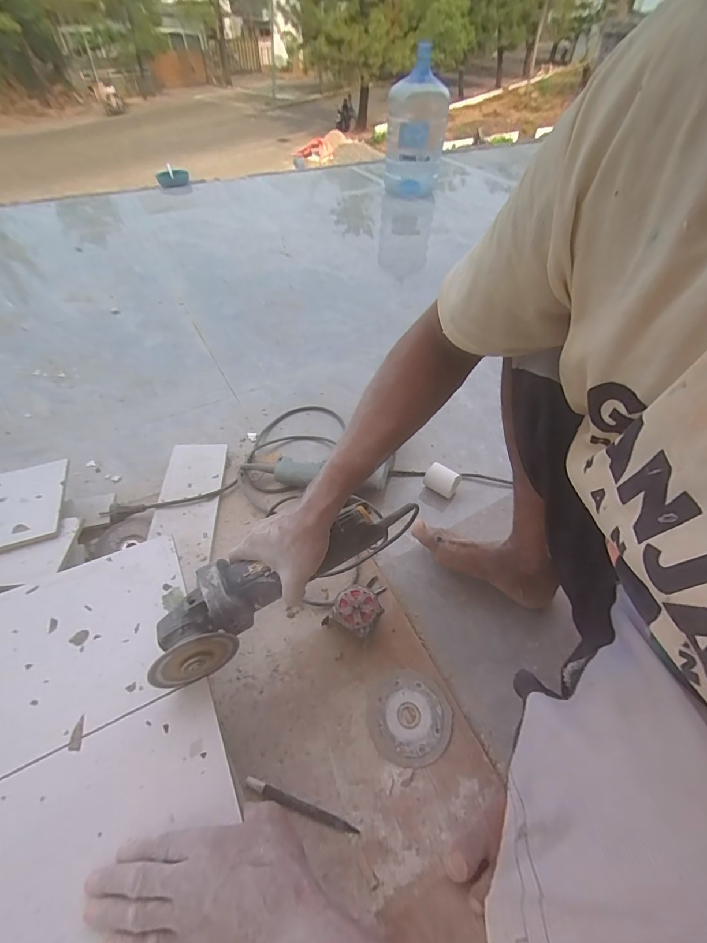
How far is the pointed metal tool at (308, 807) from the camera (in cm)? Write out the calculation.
Edge pixels: (244, 782), (358, 834)
Physical size across the line of sight: about 13.8 cm
Size in pixels = sqrt((358 - 244)^2 + (834 - 782)^2) = 125 px
Focal length: about 400 px
Depth = focal length * physical size / size in pixels = 400 * 13.8 / 125 = 44.2 cm
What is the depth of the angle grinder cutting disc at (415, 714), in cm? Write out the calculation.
Edge pixels: (409, 671), (410, 768)
Physical size across the line of sight: about 12.3 cm
Size in pixels = sqrt((410 - 409)^2 + (768 - 671)^2) = 97 px
Depth = focal length * physical size / size in pixels = 400 * 12.3 / 97 = 50.7 cm
